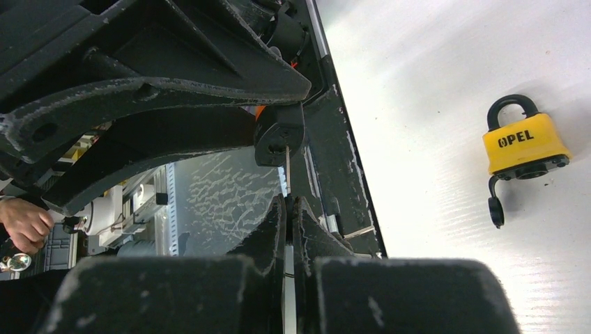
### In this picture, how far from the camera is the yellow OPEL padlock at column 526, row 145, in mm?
217 mm

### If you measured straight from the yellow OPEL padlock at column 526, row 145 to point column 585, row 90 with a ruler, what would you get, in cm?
6.0 cm

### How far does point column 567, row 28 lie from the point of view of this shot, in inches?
9.1 in

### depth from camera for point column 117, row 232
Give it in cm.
83.5 cm

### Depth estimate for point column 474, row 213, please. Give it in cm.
26.0 cm

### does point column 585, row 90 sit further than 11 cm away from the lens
Yes

